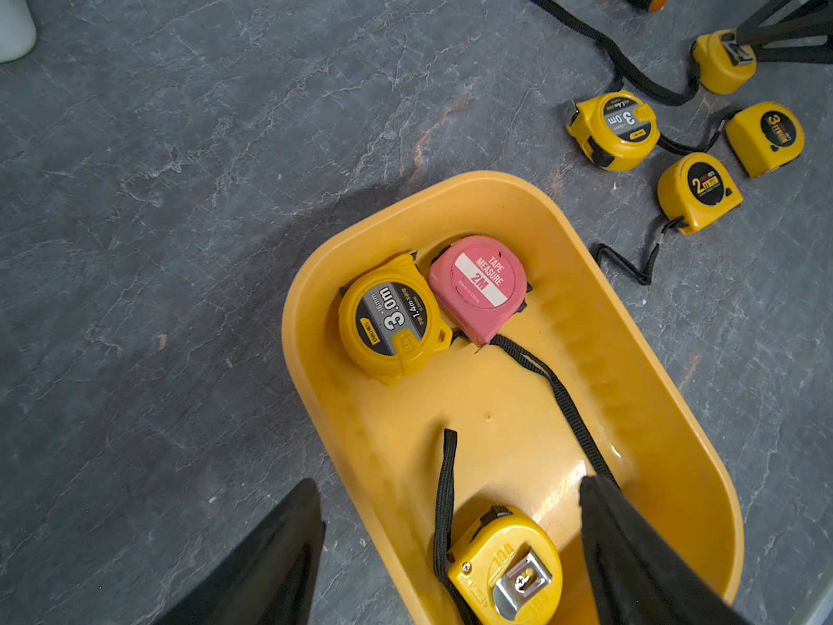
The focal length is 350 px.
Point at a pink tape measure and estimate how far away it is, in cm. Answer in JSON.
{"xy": [478, 283], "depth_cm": 22.4}
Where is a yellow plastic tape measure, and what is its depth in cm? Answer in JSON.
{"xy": [391, 326], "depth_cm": 19.8}
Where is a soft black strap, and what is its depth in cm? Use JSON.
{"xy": [662, 94], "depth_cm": 32.5}
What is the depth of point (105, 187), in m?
0.220
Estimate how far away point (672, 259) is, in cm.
29.2
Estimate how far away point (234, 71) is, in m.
0.254
